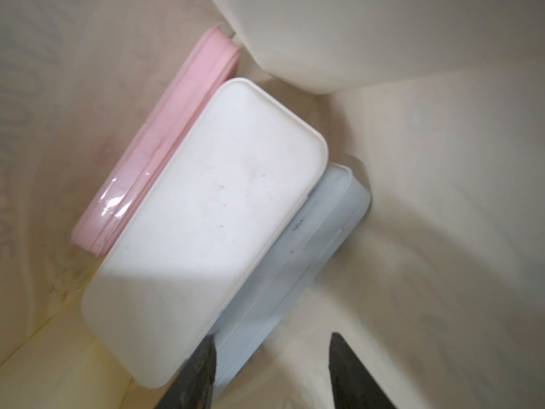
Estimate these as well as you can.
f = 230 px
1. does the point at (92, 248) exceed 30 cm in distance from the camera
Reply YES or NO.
NO
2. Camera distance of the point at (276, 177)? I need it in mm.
roughly 130 mm
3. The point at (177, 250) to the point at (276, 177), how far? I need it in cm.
roughly 7 cm
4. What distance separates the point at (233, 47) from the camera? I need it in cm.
roughly 16 cm
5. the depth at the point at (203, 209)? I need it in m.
roughly 0.14 m
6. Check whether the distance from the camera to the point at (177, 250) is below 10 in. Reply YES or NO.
YES
